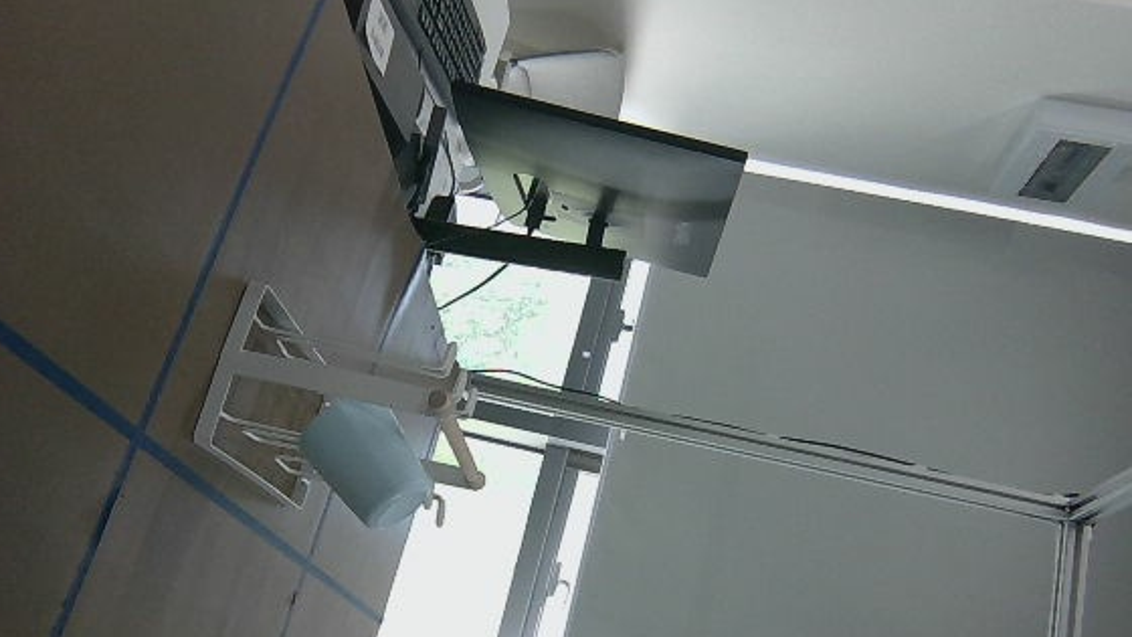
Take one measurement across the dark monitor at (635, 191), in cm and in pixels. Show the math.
Actual span ≈ 31.1 cm
Opposite edges: (471, 151), (726, 214)
Apparent span = sqrt((726 - 471)^2 + (214 - 151)^2) = 263 px
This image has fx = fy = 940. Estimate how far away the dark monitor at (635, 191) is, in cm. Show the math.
Depth = focal length * actual span / apparent span = 940 * 31.1 / 263 = 111.2 cm
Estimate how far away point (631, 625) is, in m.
2.561
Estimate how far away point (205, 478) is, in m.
0.713
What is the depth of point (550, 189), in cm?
117.8
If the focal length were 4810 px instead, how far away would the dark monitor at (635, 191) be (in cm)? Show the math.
Depth = focal length * actual span / apparent span = 4810 * 31.1 / 263 = 568.8 cm
